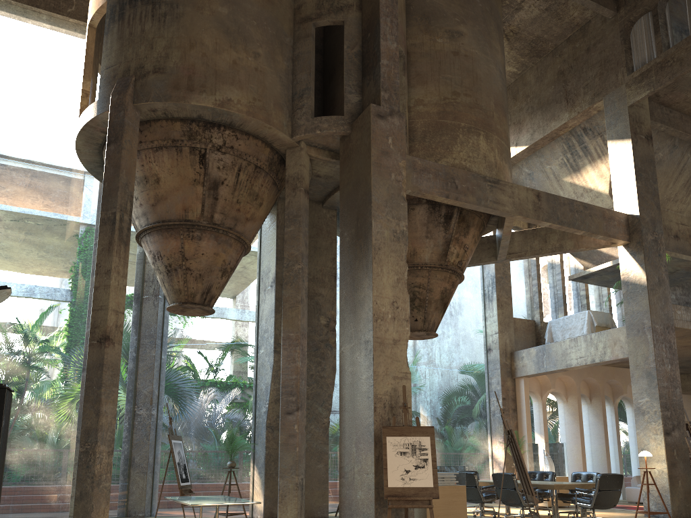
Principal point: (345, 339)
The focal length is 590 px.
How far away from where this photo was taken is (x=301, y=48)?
33.2 ft

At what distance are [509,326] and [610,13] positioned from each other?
7824 mm

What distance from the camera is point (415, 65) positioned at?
37.4 ft

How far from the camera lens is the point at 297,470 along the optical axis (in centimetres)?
900

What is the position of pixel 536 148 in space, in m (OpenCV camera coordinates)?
(5.13, -5.15, 15.97)

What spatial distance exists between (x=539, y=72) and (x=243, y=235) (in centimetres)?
1028

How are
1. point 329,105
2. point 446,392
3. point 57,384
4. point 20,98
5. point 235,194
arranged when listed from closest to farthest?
point 235,194 < point 329,105 < point 20,98 < point 57,384 < point 446,392

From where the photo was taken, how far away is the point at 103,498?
307 inches

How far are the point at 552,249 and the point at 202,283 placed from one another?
26.0 ft

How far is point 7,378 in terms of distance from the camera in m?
37.2

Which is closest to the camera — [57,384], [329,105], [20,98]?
[329,105]

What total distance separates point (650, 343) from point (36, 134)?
974 inches

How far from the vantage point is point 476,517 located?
1169 cm

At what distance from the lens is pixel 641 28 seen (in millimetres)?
13369

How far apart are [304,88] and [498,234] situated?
5.62 m

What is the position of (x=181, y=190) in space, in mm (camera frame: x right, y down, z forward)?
(-2646, -2394, 9550)

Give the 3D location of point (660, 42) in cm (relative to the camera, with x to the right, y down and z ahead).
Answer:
(666, -626, 1252)

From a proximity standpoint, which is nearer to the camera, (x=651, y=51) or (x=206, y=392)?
(x=651, y=51)

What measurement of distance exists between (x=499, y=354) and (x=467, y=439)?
40.7 meters

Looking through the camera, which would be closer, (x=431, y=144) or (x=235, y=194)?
(x=235, y=194)

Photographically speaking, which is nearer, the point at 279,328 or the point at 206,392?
the point at 279,328

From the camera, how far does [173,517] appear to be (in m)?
11.7

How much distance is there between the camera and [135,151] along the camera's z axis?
29.3 feet
